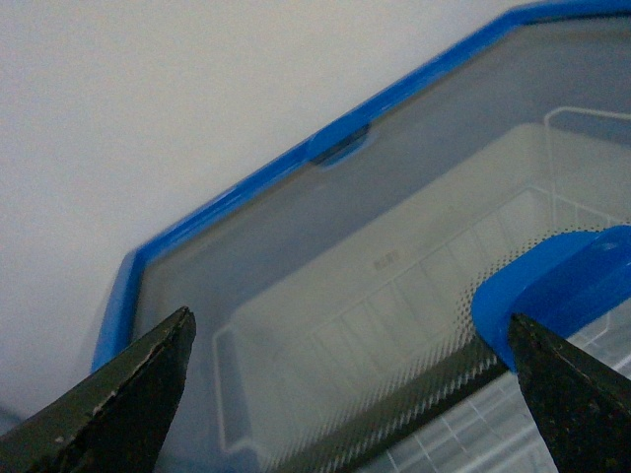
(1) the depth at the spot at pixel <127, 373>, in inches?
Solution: 2.9 in
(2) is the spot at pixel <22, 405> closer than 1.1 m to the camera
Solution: Yes
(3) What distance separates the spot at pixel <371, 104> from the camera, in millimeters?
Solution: 442 mm
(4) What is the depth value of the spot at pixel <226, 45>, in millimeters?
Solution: 398 mm
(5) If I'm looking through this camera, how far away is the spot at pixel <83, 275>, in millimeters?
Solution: 444 mm
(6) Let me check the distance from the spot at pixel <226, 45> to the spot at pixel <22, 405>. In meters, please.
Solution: 0.498 m
